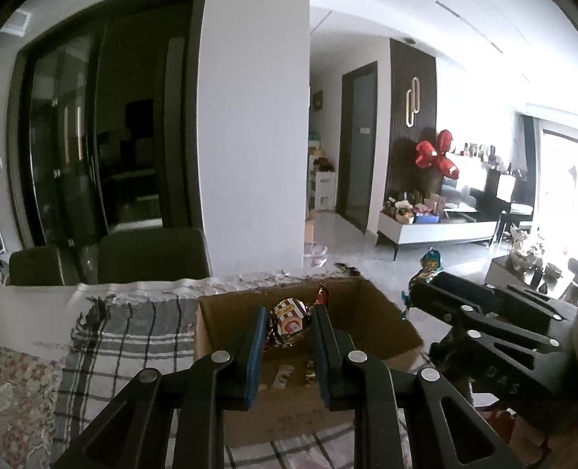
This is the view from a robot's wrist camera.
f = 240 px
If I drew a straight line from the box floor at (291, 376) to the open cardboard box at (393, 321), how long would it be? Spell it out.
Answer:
eighteen centimetres
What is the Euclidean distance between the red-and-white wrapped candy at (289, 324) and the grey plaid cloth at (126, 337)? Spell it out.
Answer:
forty-four centimetres
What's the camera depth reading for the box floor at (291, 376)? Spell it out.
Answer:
thirty-two centimetres
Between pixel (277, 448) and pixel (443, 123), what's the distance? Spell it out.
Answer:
three hundred nine centimetres
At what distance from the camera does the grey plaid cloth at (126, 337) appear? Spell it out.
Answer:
thirty-seven centimetres
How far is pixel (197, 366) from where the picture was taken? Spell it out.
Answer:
seven centimetres
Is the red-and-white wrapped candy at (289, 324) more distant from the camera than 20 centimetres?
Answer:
no
